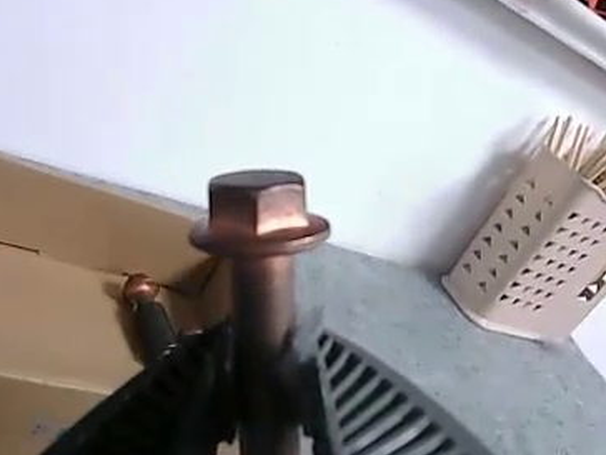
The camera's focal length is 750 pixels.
Q: From this vantage point, how far off is the cardboard box @ (x=30, y=339), in cm? No need to be exact.
A: About 36 cm.
Q: Work out how far point (x=94, y=247) is from the camera's viewpoint. Report lengths in cm. No need to be exact.
A: About 42 cm.
Q: What's the z-distance of the copper bolt @ (x=260, y=314) from the camera, in cm? No need to be exact.
A: About 12 cm.
